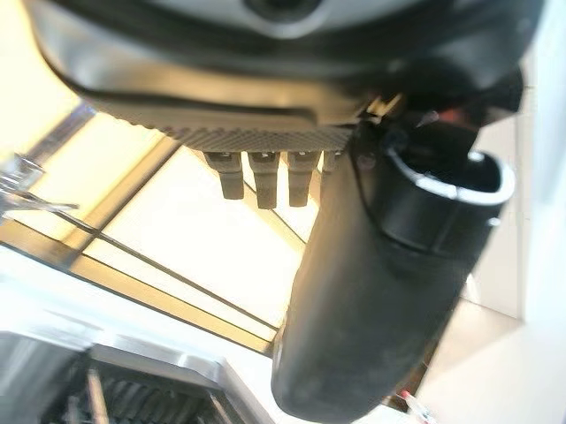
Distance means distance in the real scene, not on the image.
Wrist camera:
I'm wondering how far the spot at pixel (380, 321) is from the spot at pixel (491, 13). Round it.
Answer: 6 cm.
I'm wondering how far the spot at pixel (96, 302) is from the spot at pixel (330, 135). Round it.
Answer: 43 cm.
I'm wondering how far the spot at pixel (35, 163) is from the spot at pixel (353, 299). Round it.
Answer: 41 cm.
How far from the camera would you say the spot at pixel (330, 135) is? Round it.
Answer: 7 cm.
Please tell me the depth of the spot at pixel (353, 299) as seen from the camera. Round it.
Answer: 6 cm.
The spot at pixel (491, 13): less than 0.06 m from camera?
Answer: Yes.
